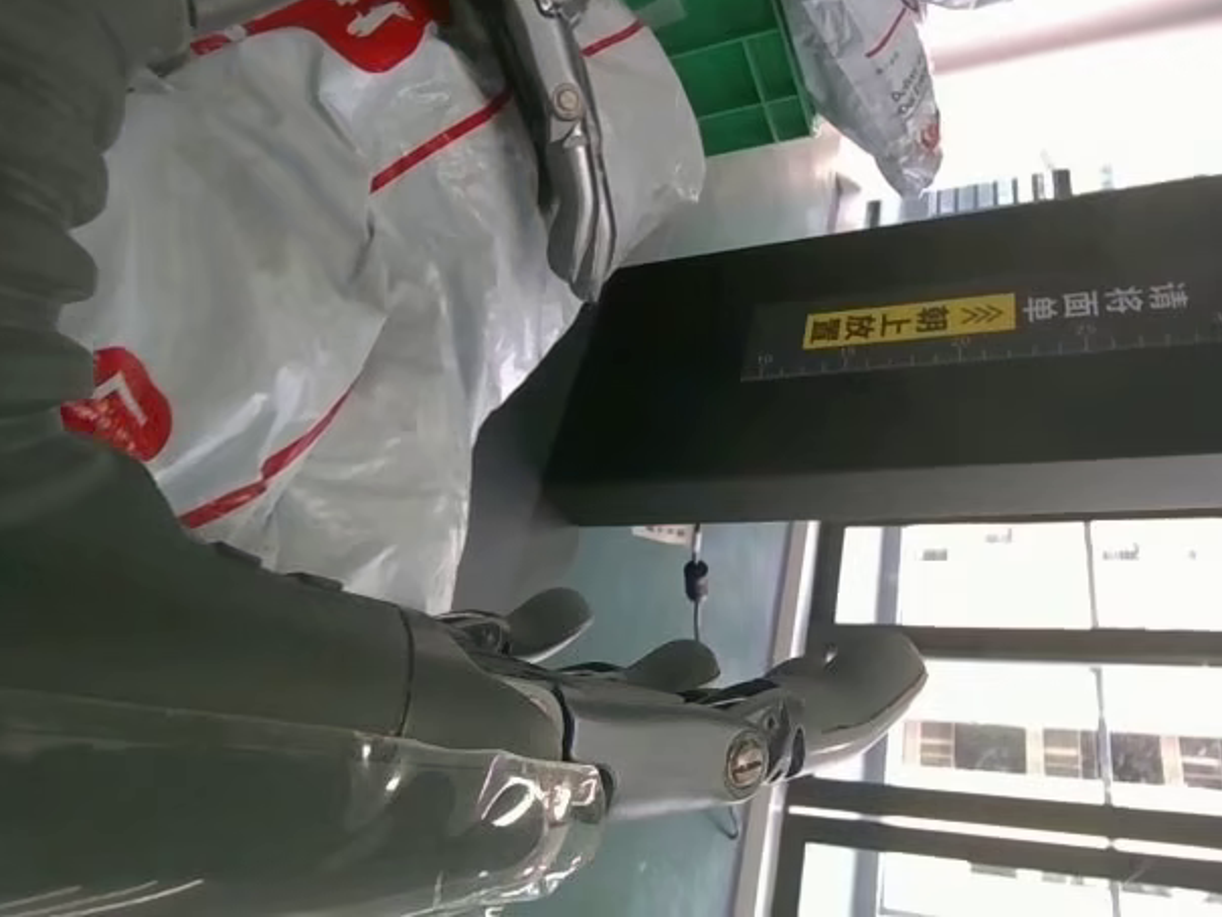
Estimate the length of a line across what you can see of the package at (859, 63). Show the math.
True span ≈ 7.4 cm
Opposite edges: (807, 80), (921, 45)
Span in pixels = √((921 − 807)² + (80 − 45)²) = 119 px
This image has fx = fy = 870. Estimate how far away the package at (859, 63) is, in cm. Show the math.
Depth = focal length × true span / span in pixels = 870 × 7.4 / 119 = 54.1 cm
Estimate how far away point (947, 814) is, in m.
2.74
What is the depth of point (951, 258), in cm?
39.6
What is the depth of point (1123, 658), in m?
3.00
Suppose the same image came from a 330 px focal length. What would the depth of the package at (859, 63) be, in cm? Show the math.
Depth = focal length × true span / span in pixels = 330 × 7.4 / 119 = 20.5 cm
